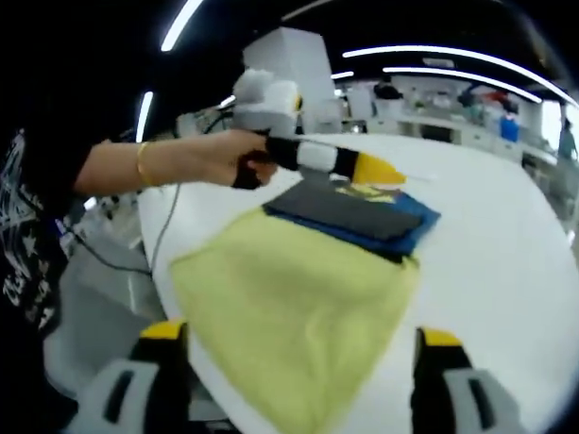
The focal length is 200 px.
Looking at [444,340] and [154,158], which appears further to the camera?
[154,158]

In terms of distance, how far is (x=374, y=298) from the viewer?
18.8 centimetres

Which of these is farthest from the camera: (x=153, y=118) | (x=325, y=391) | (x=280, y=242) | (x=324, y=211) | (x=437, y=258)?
(x=153, y=118)

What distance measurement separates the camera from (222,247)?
1.128 feet

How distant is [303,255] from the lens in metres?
0.280

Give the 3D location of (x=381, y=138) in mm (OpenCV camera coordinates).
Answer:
(475, -428, 911)

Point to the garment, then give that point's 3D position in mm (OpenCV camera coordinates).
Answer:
[356,214], at (115, -5, 329)

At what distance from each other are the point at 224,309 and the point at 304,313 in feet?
0.339

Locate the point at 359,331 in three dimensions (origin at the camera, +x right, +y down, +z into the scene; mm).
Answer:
(67, 110, 160)

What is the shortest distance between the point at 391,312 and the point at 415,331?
34 millimetres

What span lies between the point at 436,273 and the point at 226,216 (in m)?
0.434

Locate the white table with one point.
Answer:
[498,245]

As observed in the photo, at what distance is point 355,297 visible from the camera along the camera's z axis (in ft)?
0.644

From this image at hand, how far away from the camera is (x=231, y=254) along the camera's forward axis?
1.050ft

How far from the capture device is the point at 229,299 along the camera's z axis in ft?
0.772

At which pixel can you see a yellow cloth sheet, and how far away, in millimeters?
[290,293], 224 millimeters

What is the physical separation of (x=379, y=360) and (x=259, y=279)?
0.592 ft

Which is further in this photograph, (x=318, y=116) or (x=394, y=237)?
(x=318, y=116)

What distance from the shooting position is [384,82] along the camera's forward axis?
3307 millimetres

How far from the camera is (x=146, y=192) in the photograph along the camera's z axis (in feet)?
4.065
